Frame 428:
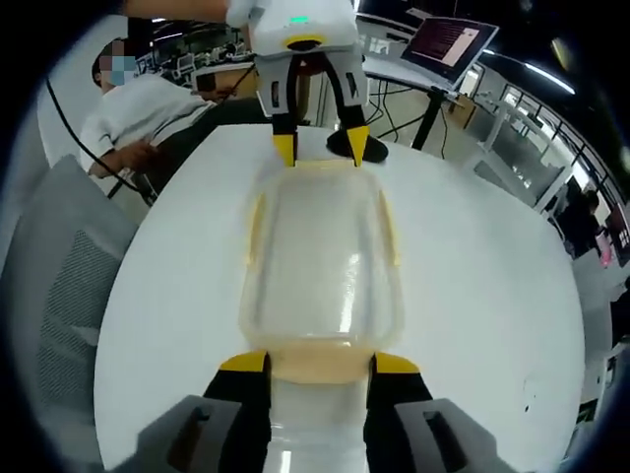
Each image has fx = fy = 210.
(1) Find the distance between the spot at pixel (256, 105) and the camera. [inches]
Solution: 25.0 inches
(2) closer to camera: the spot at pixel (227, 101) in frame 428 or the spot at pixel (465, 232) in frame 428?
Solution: The spot at pixel (465, 232) in frame 428
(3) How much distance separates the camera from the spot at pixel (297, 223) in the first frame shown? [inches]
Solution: 8.9 inches
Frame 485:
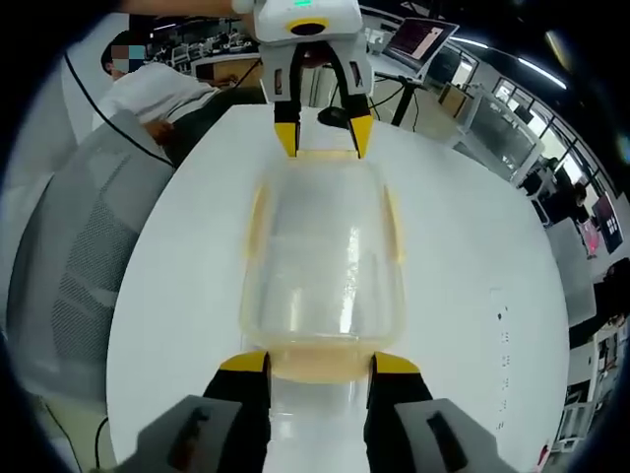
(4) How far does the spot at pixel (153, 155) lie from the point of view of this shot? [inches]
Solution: 10.2 inches
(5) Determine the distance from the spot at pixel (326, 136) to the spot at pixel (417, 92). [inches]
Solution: 170.8 inches
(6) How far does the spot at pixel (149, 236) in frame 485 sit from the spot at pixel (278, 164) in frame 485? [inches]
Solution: 9.2 inches
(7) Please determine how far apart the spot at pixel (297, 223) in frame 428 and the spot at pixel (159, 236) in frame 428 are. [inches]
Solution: 6.8 inches
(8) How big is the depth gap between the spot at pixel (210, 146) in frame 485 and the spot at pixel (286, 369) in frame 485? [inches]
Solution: 9.0 inches
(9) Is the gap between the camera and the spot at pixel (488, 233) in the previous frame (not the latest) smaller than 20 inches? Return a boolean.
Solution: True
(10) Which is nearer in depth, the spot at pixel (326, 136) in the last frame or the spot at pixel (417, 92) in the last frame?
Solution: The spot at pixel (326, 136) in the last frame
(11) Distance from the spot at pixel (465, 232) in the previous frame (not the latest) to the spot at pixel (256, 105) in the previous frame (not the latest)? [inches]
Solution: 31.4 inches
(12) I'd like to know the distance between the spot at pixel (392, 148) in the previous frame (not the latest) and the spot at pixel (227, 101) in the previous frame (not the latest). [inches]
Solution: 28.8 inches
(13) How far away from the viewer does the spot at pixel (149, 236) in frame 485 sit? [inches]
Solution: 9.0 inches
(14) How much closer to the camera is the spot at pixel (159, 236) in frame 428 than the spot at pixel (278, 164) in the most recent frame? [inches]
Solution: 4.5 inches
